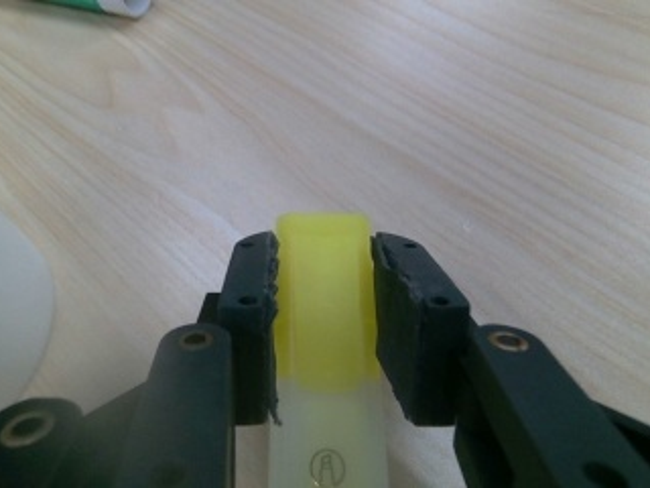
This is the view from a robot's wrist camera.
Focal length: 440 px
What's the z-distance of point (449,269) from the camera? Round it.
14 cm

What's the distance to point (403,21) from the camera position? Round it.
20 cm

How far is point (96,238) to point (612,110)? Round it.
19 cm

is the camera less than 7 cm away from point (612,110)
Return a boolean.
false

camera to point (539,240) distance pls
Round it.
14 cm

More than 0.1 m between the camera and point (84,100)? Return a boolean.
true

